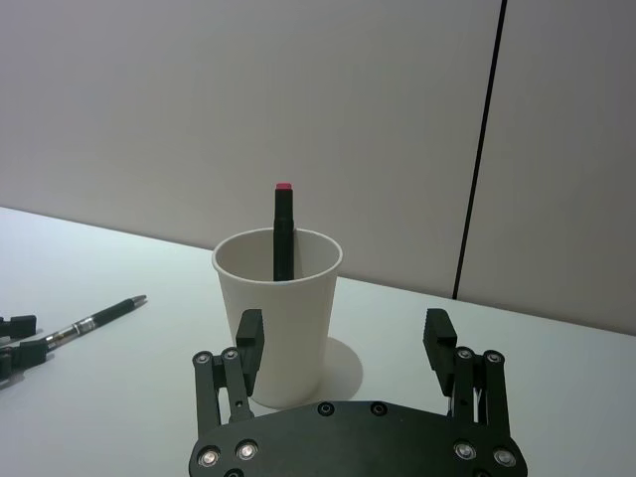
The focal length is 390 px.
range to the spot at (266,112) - 43.0 cm.
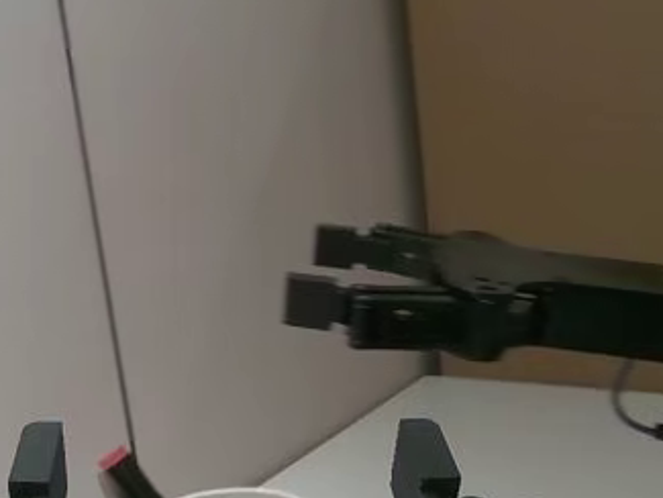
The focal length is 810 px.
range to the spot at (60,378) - 49.3 cm.
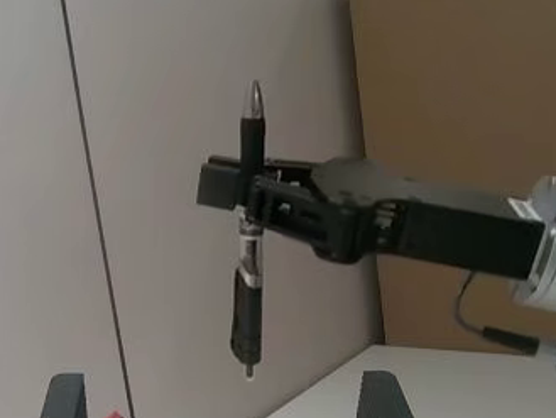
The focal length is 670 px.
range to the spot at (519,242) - 28.6 cm.
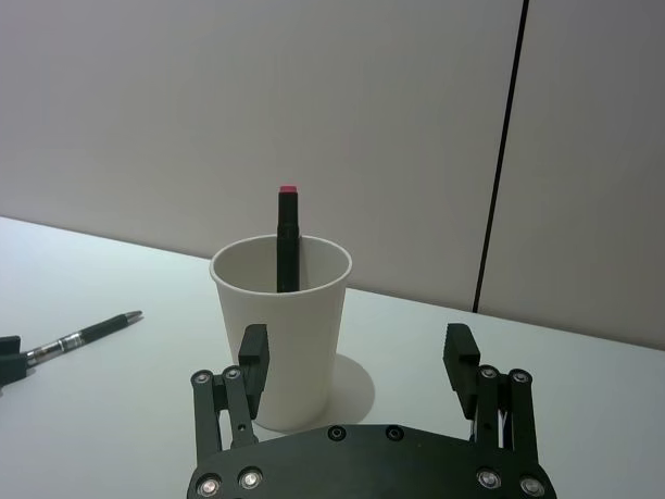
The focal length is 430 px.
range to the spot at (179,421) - 29.1 cm.
